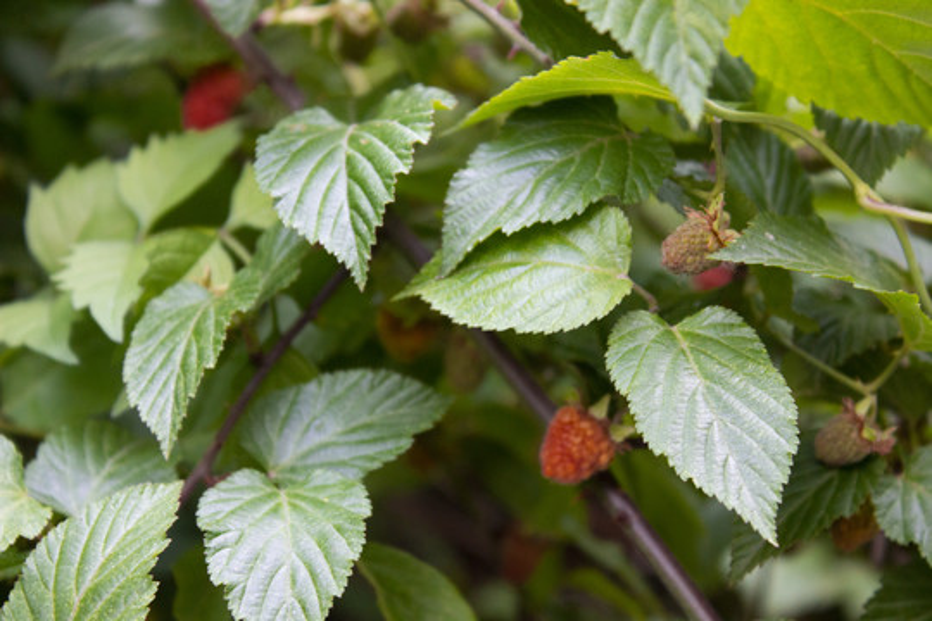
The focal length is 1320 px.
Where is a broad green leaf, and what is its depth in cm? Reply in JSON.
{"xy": [710, 406], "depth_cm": 29.3}
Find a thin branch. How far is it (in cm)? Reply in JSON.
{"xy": [258, 382], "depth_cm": 36.0}
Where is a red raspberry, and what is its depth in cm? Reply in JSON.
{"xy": [575, 447], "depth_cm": 32.6}
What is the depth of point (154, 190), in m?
0.422
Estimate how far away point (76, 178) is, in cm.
44.6
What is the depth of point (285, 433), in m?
0.343
